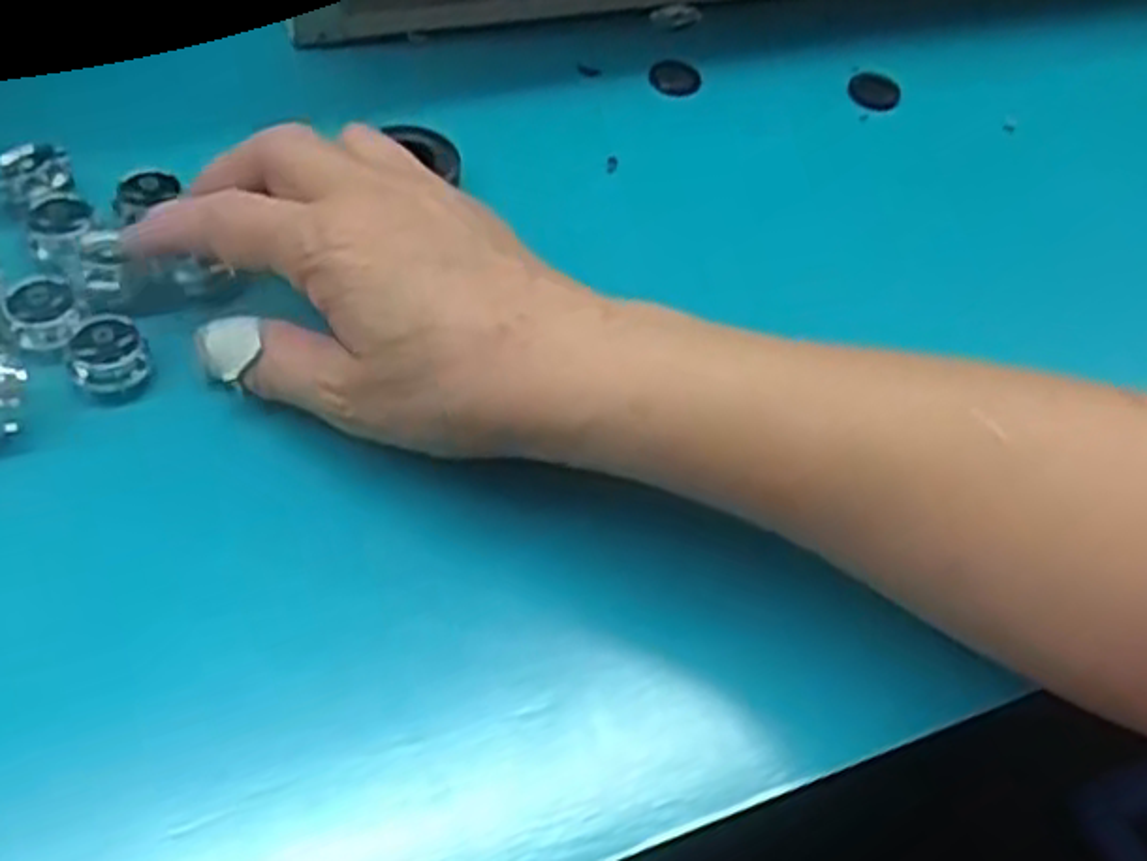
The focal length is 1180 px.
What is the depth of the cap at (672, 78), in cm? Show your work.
Edge pixels: (648, 79), (701, 79)
Real size: about 2.2 cm
Apparent size = 701 - 648 = 53 px
Distance = focal length * real size / apparent size = 1180 * 2.2 / 53 = 49.0 cm
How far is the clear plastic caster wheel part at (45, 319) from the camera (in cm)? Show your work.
Edge pixels: (0, 314), (81, 314)
Real size: about 2.5 cm
Apparent size = 81 - 0 = 81 px
Distance = focal length * real size / apparent size = 1180 * 2.5 / 81 = 36.4 cm
